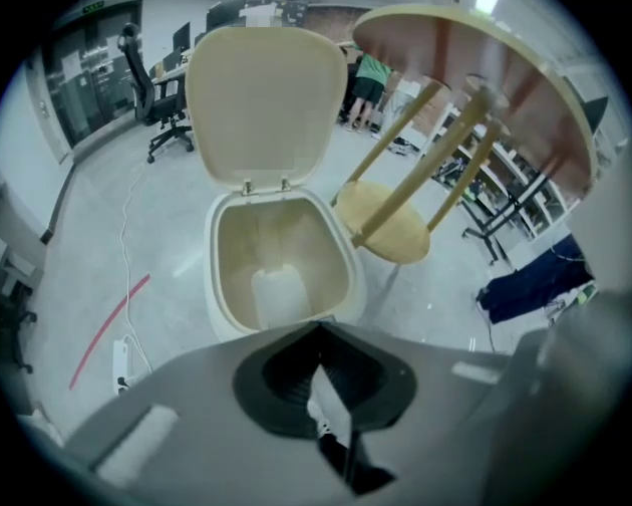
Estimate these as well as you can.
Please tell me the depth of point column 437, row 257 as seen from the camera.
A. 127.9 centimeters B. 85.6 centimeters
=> B.
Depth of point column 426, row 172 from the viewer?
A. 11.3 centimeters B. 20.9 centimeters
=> B.
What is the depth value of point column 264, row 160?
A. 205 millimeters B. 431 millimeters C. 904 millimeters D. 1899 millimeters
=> A.
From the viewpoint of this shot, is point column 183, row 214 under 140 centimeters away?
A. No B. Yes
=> B.
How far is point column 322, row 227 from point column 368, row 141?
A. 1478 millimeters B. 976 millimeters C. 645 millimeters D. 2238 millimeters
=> D.
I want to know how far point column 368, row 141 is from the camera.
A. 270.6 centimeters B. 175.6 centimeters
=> B.
